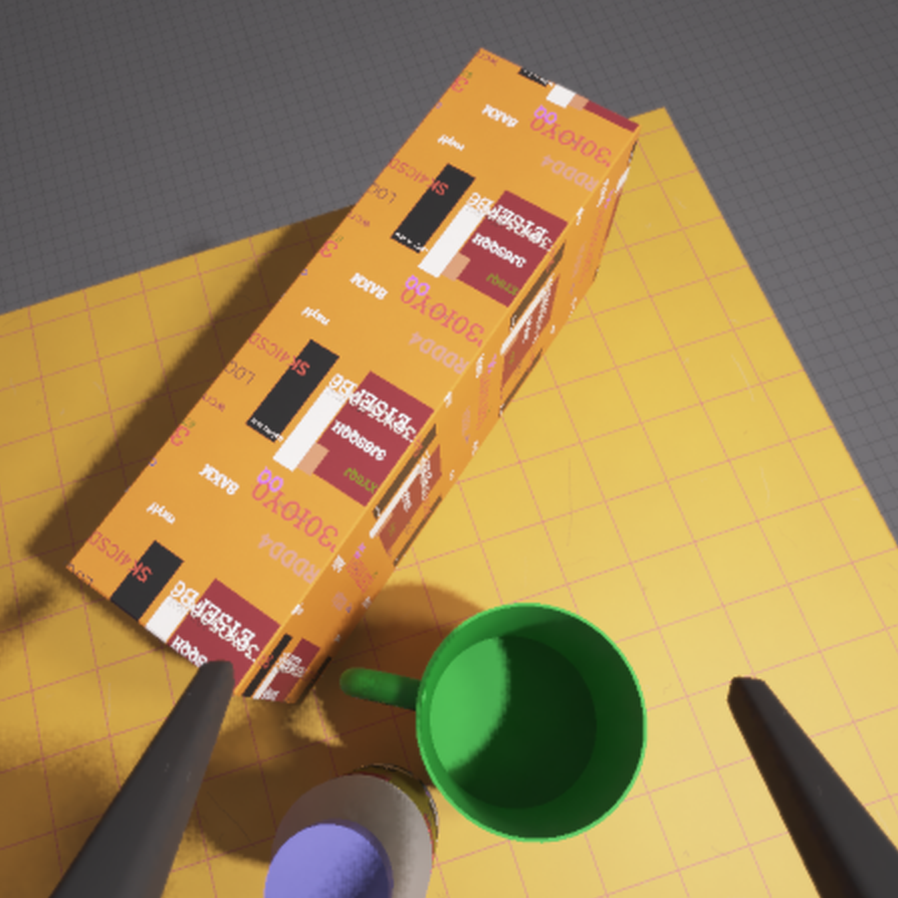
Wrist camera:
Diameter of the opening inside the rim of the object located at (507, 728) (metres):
0.07
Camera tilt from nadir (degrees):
19
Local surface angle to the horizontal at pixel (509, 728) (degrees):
0
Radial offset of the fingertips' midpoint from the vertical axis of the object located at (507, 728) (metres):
0.02
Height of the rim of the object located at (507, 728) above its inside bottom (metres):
0.09
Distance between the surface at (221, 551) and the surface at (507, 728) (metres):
0.15
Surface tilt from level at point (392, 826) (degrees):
69
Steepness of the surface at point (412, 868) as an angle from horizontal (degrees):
69
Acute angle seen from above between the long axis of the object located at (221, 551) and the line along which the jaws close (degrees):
57
